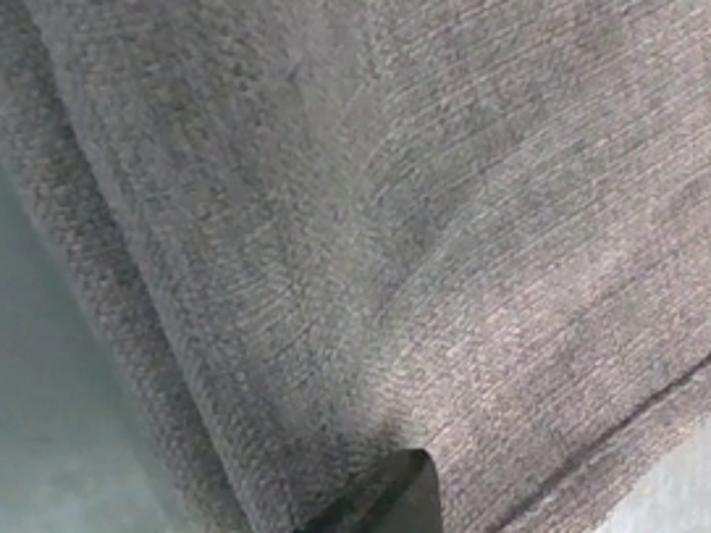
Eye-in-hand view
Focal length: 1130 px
Tell me how far it is between the point at (124, 531) and the napkin near (568, 69).
Options: 2 in | 3 in
3 in
Tell me how far it is between the point at (111, 460) and the point at (153, 80).
Options: 2 in | 1 in | 5 in | 3 in
2 in
Tell me how far it is between the point at (386, 395) and the point at (121, 43).
Options: 3 in | 2 in
2 in
Camera distance of the napkin near (568, 69)?
Options: 4 in | 6 in | 2 in | 3 in
6 in
